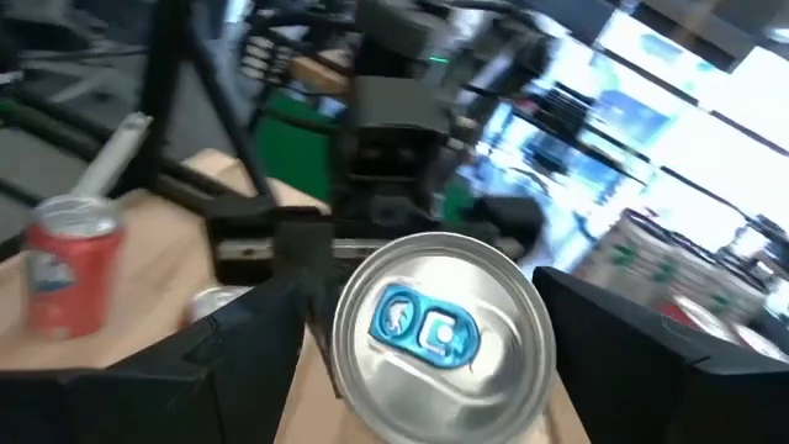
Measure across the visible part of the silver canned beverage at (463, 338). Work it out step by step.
True size ~ 5.2 cm
Edges: (332, 338), (552, 338)
Apparent size = 552 - 332 = 220 px
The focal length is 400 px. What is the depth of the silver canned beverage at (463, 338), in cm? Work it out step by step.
Depth = focal length * true size / apparent size = 400 * 5.2 / 220 = 9.5 cm
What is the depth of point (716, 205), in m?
3.830
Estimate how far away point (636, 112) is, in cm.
383.0
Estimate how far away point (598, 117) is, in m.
3.909
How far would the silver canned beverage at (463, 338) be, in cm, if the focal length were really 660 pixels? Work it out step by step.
Depth = focal length * true size / apparent size = 660 * 5.2 / 220 = 15.6 cm
